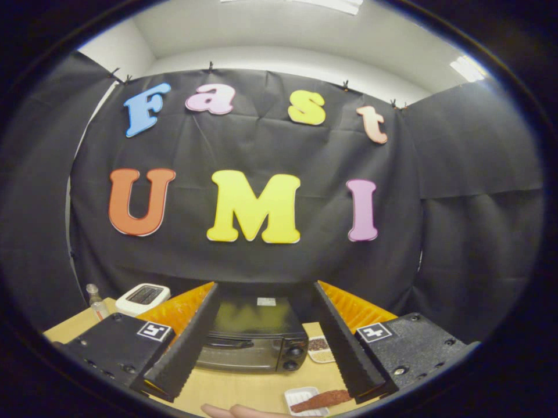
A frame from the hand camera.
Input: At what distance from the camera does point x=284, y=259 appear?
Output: I'd estimate 67.3 cm.
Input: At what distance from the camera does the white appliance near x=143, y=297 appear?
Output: I'd estimate 37.6 cm.
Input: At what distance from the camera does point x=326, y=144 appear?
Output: I'd estimate 78.2 cm.
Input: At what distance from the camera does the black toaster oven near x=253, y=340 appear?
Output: I'd estimate 25.7 cm.
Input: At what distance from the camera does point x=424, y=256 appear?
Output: I'd estimate 74.4 cm.
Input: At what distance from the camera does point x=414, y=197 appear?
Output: I'd estimate 80.7 cm.
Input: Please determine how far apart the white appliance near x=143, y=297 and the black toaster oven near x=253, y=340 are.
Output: About 37.2 cm.
